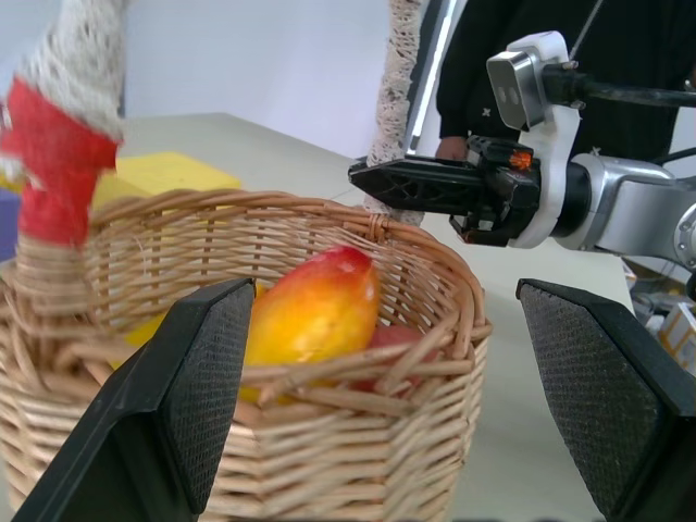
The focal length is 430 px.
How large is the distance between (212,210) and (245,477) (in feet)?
0.631

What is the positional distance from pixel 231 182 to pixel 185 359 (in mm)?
397

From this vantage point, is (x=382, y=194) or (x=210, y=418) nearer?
(x=210, y=418)

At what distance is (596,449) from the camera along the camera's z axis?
0.241 ft

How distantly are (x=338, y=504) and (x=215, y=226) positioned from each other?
19.6cm

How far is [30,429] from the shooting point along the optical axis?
0.419 ft

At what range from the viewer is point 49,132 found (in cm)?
11.0

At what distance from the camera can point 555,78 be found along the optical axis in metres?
0.215

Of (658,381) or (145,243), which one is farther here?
(145,243)

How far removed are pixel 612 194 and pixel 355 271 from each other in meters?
0.161

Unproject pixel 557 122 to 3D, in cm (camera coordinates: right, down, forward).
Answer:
(11.2, -7.6, 22.8)

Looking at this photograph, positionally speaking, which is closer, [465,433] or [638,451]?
[638,451]

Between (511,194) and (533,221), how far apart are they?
3.0cm

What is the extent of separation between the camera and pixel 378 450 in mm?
136

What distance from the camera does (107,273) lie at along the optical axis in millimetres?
244

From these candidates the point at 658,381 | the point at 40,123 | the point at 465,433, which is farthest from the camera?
the point at 465,433

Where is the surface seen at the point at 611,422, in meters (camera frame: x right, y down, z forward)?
(0.043, 0.026, 0.069)

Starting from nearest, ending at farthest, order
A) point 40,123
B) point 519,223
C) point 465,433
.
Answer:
1. point 40,123
2. point 465,433
3. point 519,223

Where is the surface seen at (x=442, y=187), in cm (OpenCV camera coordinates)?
(5.3, -4.3, 24.4)

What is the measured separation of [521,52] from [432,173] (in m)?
0.076

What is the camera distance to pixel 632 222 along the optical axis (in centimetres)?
25.2

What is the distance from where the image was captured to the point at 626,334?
0.069m

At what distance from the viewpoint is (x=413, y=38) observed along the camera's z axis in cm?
20.8
